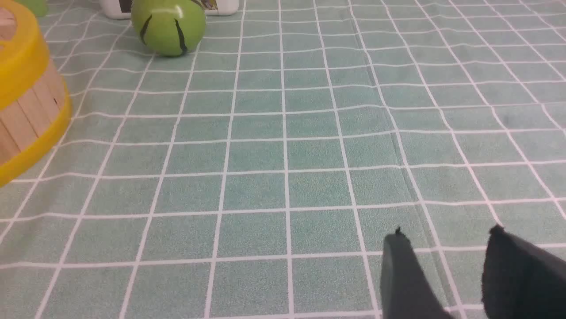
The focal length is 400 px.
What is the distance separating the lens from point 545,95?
0.369 m

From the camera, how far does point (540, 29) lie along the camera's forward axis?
0.471 m

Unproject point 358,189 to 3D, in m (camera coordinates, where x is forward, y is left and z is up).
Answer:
(0.289, -0.054, -0.019)

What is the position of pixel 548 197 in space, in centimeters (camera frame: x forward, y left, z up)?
(27.8, -18.3, -2.4)

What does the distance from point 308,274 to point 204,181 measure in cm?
10.9

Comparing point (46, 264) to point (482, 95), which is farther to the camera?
point (482, 95)

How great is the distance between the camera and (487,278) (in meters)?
0.118

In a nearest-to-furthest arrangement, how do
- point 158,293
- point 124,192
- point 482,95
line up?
point 158,293 < point 124,192 < point 482,95

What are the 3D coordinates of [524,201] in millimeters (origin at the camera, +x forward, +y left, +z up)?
(277, -166, -27)

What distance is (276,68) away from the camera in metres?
0.422

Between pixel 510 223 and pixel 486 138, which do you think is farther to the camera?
pixel 486 138

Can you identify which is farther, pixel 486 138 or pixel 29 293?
pixel 486 138

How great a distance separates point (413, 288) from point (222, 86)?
0.341 m

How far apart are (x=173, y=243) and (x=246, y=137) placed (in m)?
0.115

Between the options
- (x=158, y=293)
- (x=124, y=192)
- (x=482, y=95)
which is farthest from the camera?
(x=482, y=95)

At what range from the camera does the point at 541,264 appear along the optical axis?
0.094 metres

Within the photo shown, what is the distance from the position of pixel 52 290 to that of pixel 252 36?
34.6cm

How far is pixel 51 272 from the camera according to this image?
0.801 feet

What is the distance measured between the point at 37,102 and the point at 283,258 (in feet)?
0.774

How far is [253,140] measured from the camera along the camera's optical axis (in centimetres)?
33.4

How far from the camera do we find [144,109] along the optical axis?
1.220 ft

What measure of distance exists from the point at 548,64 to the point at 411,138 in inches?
7.92

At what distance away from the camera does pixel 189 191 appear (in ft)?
0.958
